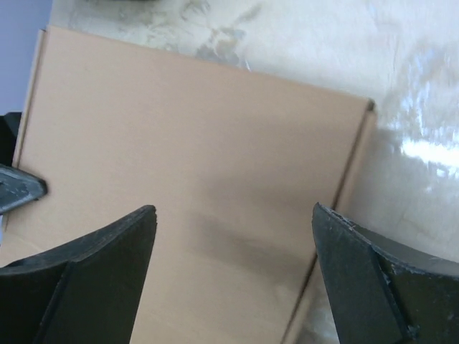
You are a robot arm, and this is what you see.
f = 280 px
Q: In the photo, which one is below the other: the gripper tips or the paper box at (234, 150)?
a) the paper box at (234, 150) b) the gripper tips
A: b
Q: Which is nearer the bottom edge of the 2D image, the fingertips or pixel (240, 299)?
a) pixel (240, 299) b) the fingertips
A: a
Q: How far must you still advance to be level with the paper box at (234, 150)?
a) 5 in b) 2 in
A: b
